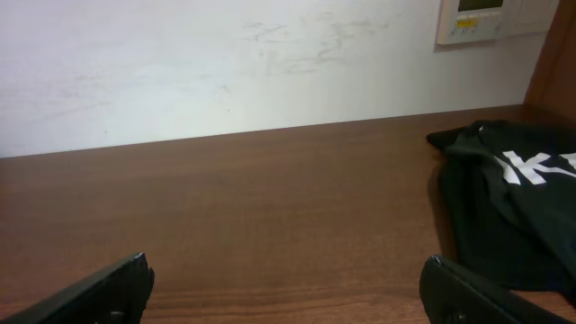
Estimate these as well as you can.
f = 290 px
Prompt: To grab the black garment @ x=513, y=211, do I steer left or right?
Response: Right.

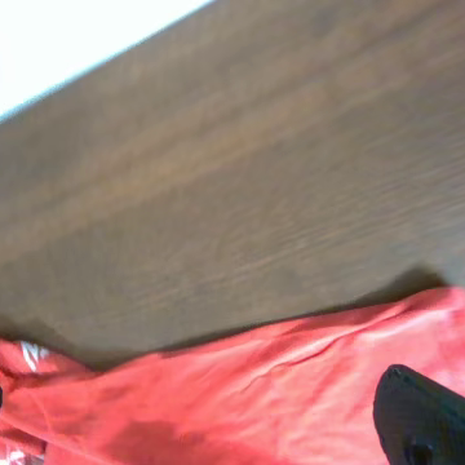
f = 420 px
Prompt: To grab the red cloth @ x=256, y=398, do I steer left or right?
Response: Right.

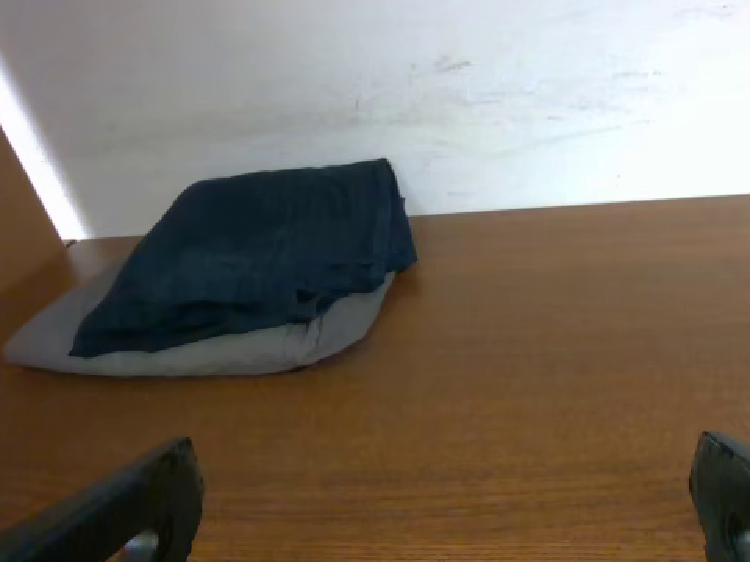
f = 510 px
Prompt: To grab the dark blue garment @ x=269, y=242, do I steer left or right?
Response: Left.

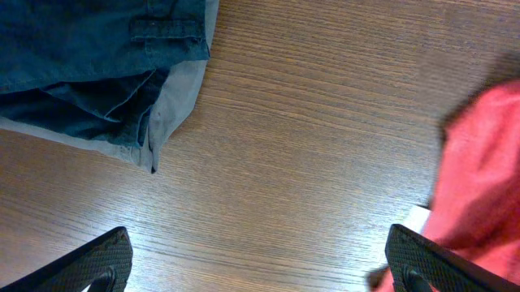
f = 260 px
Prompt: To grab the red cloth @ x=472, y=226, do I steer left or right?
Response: Right.

